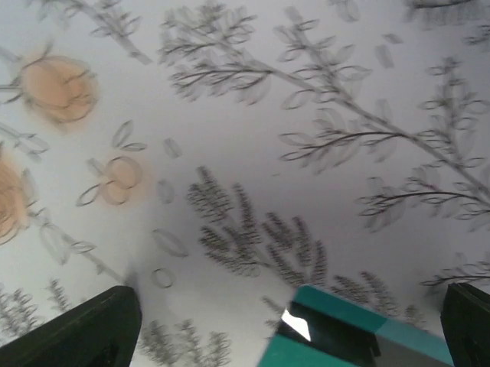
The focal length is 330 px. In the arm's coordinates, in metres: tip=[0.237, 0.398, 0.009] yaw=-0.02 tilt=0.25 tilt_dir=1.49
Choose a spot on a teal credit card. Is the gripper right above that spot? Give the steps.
Teal credit card: at (344, 340)
Where the gripper would land: (293, 302)
Offset right in the picture ≈ 0.014 m
Offset up in the picture ≈ -0.014 m
Picture right, in the arm's axes = (cos(yaw), sin(yaw)) = (cos(-0.02), sin(-0.02)) = (1.000, -0.020)
Picture up, in the arm's axes = (-sin(yaw), cos(yaw)) = (0.020, 1.000)
Move = offset right × picture right + offset up × picture up = 0.014 × (1.000, -0.020) + (-0.014) × (0.020, 1.000) = (0.014, -0.014) m
Target = tip + move = (0.237, 0.398) + (0.014, -0.014) = (0.251, 0.384) m
Length of the move = √(0.014² + (-0.014)²) = 0.01980 m
Lined up (within 0.02 m)? 0.01980 < 0.02, so yes
